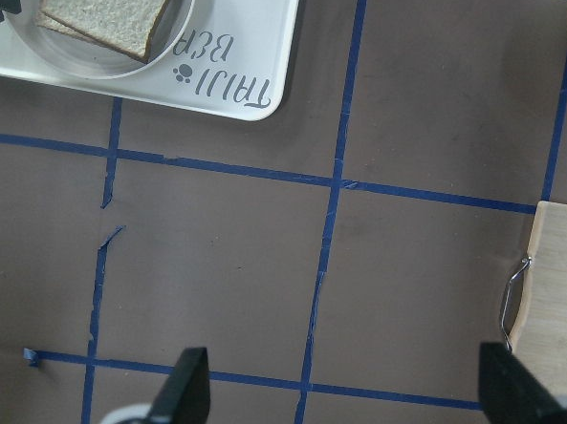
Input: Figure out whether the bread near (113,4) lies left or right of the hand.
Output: left
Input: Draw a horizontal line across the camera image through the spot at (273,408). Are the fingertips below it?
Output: no
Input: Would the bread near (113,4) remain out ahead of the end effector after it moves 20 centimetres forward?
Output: yes
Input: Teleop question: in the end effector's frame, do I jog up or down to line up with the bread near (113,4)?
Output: up
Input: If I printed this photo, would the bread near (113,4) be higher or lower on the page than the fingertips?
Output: higher
